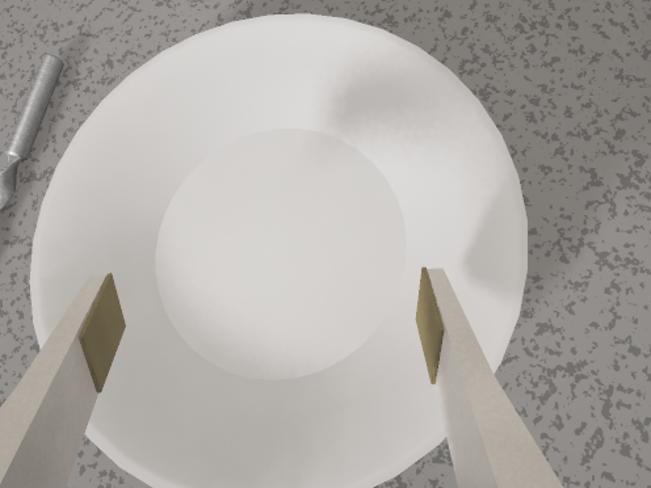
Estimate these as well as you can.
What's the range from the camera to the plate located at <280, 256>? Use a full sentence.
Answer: The depth of the plate located at <280, 256> is 173 mm.
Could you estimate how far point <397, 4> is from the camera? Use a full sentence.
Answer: The z-distance from the camera to point <397, 4> is 192 mm.
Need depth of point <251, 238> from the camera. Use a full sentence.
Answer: Along the camera's viewing axis, point <251, 238> is 176 mm out.
